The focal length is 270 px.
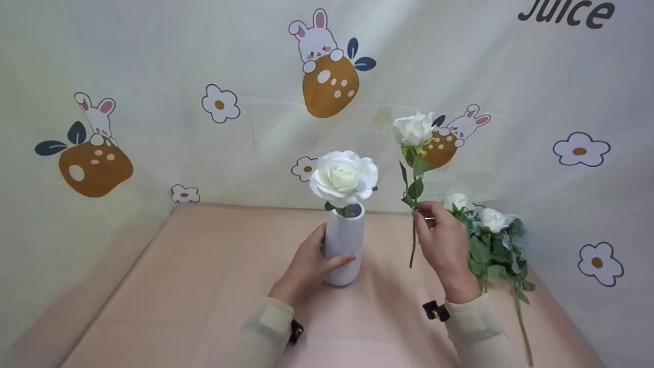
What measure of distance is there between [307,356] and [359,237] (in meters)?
0.236

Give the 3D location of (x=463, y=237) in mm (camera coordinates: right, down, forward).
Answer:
(219, 91, 443)

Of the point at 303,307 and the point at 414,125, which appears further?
the point at 303,307

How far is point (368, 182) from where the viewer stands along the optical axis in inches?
14.83

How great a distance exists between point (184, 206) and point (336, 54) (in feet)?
2.018

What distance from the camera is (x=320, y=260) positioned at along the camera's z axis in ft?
1.711

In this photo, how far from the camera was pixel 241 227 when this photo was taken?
2.441 feet

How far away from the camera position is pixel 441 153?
0.697 meters

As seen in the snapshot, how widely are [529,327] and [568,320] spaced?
4.46 inches

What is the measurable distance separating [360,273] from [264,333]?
0.941 ft

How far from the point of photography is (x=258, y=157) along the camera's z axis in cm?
71.0

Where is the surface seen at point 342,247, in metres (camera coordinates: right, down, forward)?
(0.024, 0.133, 0.548)

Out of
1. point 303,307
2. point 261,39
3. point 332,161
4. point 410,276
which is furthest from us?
point 410,276

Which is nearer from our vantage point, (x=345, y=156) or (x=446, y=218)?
(x=345, y=156)

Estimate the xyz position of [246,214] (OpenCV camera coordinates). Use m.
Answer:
(-0.254, 0.097, 0.793)

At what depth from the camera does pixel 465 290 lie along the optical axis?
1.361 feet

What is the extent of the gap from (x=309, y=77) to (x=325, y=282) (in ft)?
1.506

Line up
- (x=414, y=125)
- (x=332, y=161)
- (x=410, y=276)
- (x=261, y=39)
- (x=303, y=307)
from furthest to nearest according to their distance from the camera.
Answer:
(x=410, y=276)
(x=303, y=307)
(x=261, y=39)
(x=414, y=125)
(x=332, y=161)

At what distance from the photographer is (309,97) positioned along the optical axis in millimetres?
583

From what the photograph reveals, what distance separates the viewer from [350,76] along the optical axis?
531 mm

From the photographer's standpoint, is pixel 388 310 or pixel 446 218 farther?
pixel 388 310

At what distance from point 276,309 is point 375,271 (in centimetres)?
29.4

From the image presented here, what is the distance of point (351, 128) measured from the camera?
25.30 inches
